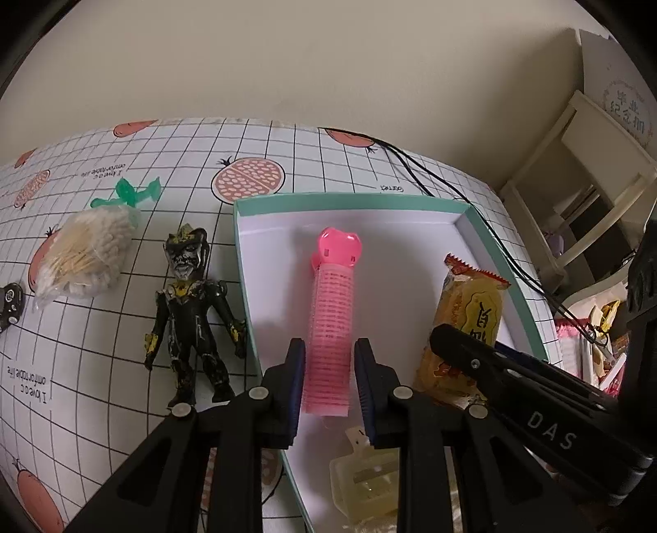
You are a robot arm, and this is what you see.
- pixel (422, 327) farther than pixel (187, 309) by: 6 cm.
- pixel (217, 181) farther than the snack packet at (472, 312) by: 6 cm.
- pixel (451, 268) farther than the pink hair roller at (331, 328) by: 2 cm.
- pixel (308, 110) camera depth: 29 cm.
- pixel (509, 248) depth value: 27 cm.
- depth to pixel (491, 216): 29 cm.
